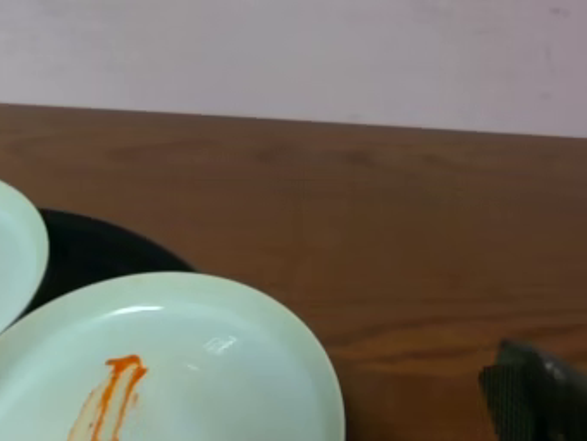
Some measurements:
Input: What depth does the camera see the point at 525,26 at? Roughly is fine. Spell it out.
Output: Five hundred sixty-nine millimetres
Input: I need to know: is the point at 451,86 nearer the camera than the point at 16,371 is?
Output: No
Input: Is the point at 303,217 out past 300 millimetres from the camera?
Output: Yes
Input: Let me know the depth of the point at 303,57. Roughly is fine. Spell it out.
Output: Five hundred sixty-eight millimetres
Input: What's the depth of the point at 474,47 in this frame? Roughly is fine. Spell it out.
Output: Five hundred seventy-five millimetres
